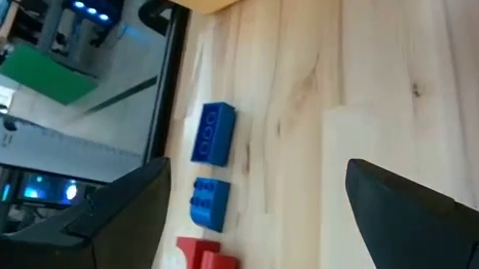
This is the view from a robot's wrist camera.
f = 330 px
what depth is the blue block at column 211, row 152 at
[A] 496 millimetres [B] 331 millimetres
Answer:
[B]
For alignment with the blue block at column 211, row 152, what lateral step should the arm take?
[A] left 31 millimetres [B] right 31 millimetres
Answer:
[A]
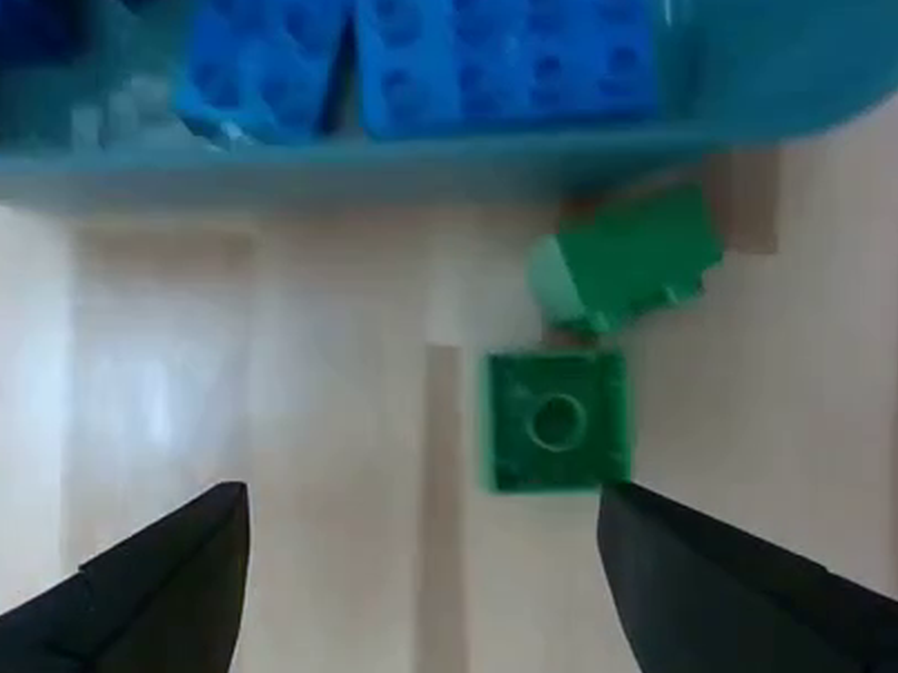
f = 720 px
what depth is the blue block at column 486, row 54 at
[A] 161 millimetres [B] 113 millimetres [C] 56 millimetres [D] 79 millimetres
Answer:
[A]
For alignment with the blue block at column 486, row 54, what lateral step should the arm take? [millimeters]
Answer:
Right 20 millimetres.
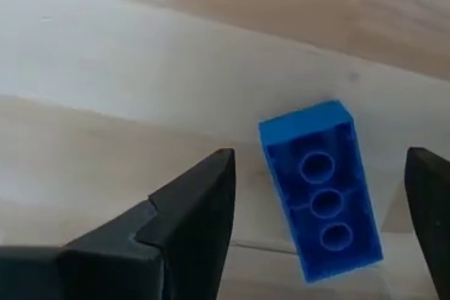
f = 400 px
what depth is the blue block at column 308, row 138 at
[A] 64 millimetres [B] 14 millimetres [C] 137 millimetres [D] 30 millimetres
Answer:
[C]
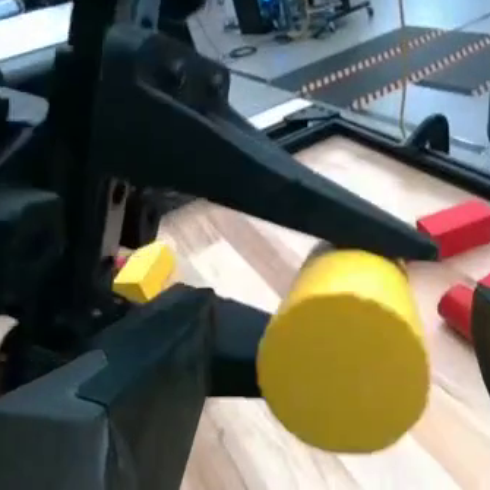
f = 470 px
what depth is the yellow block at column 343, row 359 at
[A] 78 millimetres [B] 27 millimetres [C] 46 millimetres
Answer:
[A]
